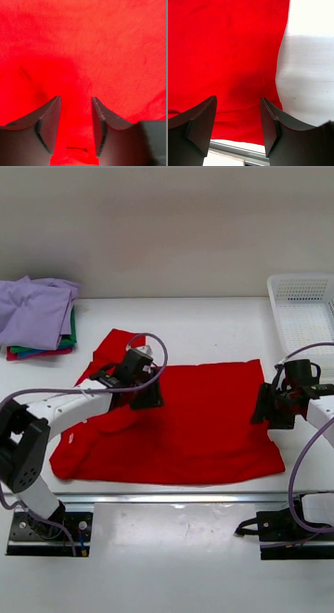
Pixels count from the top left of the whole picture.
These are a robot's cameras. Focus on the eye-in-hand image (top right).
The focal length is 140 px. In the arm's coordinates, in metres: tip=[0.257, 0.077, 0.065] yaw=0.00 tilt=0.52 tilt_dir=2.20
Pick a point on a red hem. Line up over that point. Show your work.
Red hem: at (236, 137)
Where the gripper would land: (251, 80)
Gap right in the image: about -0.024 m
Gap up in the image: about -0.120 m
Image right, in the arm's axes = (cos(yaw), sin(yaw)) = (cos(0.00), sin(0.00)) = (1.000, 0.000)
Image up, in the arm's axes = (-sin(yaw), cos(yaw)) = (0.000, 1.000)
Move = gap right * image right + gap up * image up = -0.024 * (1.000, 0.000) + (-0.120) * (0.000, 1.000) = (-0.024, -0.120) m
Target = tip + move = (0.257, 0.077) + (-0.024, -0.120) = (0.233, -0.043) m
Distance to move = sqrt((-0.024)^2 + (-0.120)^2) = 0.122 m
Lined up before moving (within 0.02 m)? 0.122 >= 0.02, so no
